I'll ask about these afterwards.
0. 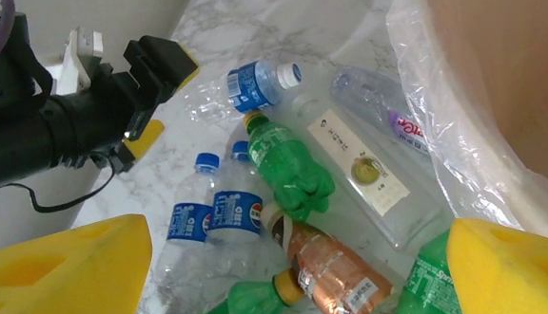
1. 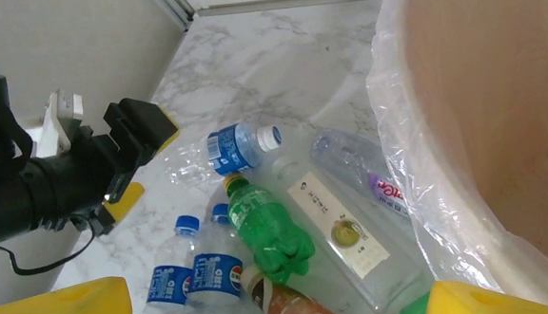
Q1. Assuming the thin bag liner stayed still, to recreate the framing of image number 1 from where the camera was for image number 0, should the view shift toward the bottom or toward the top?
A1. toward the top

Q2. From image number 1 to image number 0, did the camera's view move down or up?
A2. down

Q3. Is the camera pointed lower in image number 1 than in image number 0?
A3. no

